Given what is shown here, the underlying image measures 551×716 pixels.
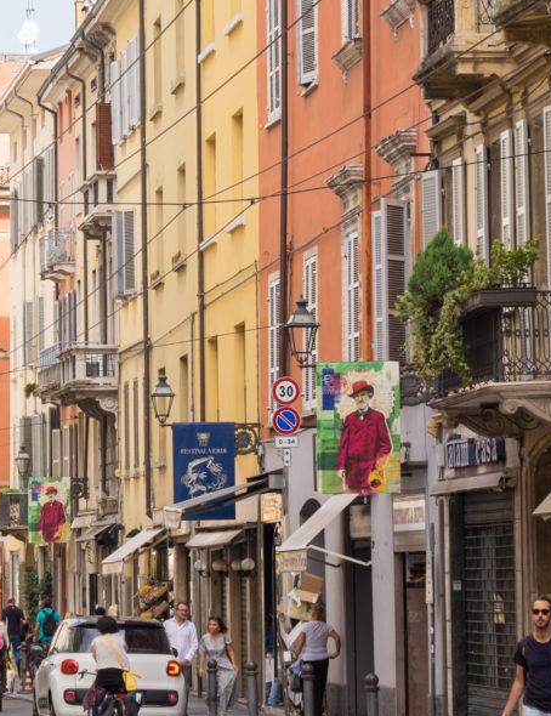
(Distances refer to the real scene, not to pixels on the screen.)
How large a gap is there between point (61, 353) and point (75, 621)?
24.7 metres

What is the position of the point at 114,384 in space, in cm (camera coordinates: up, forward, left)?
(-57, 5426, 352)

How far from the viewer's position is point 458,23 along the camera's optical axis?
2519 cm

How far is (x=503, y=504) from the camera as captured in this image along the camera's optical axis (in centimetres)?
2620

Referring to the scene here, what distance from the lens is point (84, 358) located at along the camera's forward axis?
55.0 meters

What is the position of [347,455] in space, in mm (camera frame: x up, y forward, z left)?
(-1064, 27089, -786)

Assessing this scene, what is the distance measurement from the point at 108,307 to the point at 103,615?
87.2 ft

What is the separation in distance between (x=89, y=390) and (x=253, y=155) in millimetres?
15034

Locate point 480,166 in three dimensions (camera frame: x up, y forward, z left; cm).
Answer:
(205, 2661, -219)

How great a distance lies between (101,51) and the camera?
56382 mm

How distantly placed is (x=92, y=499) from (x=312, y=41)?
2381 centimetres

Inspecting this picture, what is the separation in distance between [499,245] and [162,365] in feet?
83.4

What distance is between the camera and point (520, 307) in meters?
23.5

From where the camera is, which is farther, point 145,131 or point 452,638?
point 145,131

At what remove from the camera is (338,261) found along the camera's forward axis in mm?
33486

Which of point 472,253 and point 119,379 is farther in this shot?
point 119,379

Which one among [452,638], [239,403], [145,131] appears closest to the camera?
[452,638]

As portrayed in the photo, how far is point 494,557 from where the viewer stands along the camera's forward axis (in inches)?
1052

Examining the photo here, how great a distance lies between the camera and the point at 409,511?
2963 centimetres

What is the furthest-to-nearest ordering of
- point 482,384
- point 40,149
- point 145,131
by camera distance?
1. point 40,149
2. point 145,131
3. point 482,384

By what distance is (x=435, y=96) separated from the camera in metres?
26.9

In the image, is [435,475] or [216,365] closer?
[435,475]

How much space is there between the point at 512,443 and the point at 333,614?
9.30 meters
